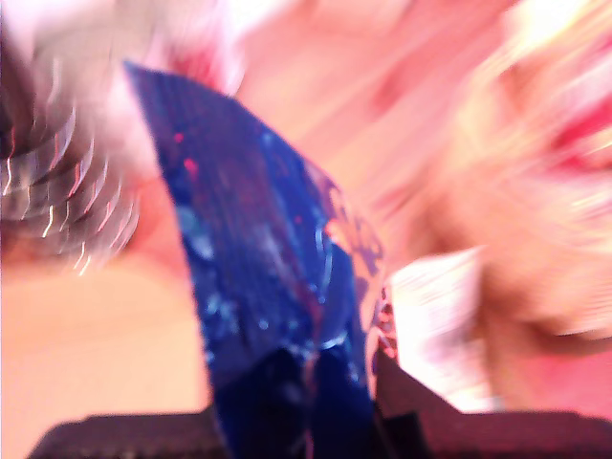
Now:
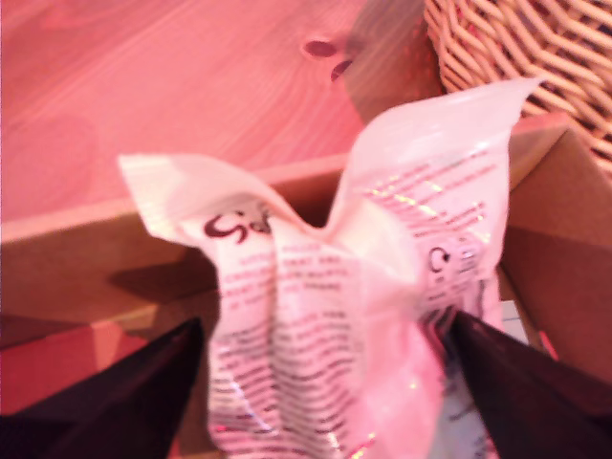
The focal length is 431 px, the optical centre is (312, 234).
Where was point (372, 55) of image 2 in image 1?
[409, 205]
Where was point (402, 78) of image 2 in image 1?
[424, 219]
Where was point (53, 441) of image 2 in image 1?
on the gripper
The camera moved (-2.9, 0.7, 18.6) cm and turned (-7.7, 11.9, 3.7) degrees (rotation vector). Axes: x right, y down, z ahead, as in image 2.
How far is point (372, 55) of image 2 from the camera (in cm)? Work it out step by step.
Same point in image 1: (409, 205)
Lens distortion: small
Corrected for the turn = (409, 205) rotated by (7.7, -11.9, -3.7) degrees = (315, 144)
Shift in y = 144 - 55 = 89 px
Pixels from centre = 144 - 234 = -90 px
Depth = (focal length × move down - pixels from centre × move ahead) / shift = (431 × 0.7 - (-90) × 18.6) / 89 = (301.7 - (-1674)) / 89 = 1975.7 / 89 = 22.2 cm
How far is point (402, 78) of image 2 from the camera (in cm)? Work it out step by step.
Same point in image 1: (424, 219)
Lens distortion: small
Corrected for the turn = (424, 219) rotated by (7.7, -11.9, -3.7) degrees = (330, 157)
Shift in y = 157 - 78 = 79 px
Pixels from centre = 157 - 234 = -77 px
Depth = (focal length × move down - pixels from centre × move ahead) / shift = (431 × 0.7 - (-77) × 18.6) / 79 = (301.7 - (-1432.2)) / 79 = 1733.9 / 79 = 21.9 cm
